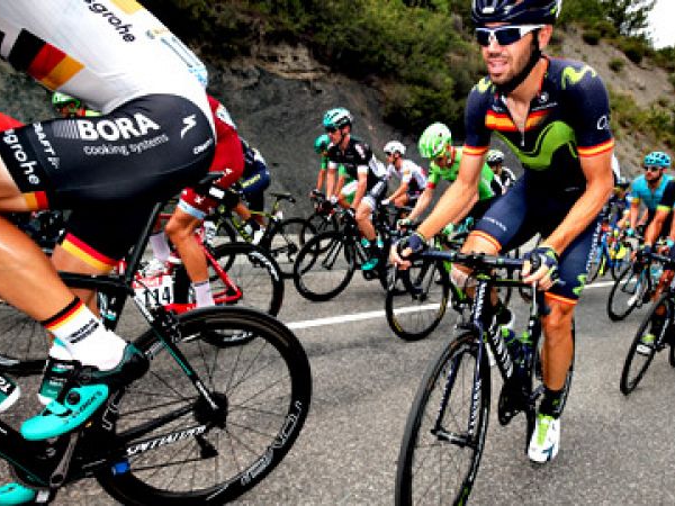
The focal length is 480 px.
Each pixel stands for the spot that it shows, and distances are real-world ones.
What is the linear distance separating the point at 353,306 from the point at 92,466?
13.1 feet

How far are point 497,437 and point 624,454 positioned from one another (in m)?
0.78

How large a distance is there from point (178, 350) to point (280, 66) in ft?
45.0

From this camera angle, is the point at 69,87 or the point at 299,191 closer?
the point at 69,87

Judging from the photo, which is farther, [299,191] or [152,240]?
[299,191]

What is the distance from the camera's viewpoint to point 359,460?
2.56 metres

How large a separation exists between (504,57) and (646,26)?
4952 centimetres

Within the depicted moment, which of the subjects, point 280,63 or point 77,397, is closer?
point 77,397

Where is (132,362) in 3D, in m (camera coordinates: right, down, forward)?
(-0.71, 0.38, 1.67)

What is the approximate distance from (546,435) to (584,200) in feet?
4.37

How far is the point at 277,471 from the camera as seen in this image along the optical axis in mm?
2401

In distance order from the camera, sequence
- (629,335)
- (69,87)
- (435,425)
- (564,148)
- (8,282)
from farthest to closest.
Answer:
1. (629,335)
2. (564,148)
3. (435,425)
4. (69,87)
5. (8,282)

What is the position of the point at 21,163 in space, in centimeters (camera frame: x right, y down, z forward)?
(-91, -26, 140)

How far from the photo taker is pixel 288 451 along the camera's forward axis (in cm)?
244

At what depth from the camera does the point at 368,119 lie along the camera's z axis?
15704mm

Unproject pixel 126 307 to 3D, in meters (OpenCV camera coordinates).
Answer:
(-2.12, 0.55, 4.85)

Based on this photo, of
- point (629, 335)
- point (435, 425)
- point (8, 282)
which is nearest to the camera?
point (8, 282)

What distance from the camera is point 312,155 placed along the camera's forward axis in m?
13.8

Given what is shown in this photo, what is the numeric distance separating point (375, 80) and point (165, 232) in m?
13.8

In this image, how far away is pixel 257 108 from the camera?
1341 cm

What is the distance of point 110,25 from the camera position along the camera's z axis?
5.31 ft

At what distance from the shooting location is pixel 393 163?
313 inches

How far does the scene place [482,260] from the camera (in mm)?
1996
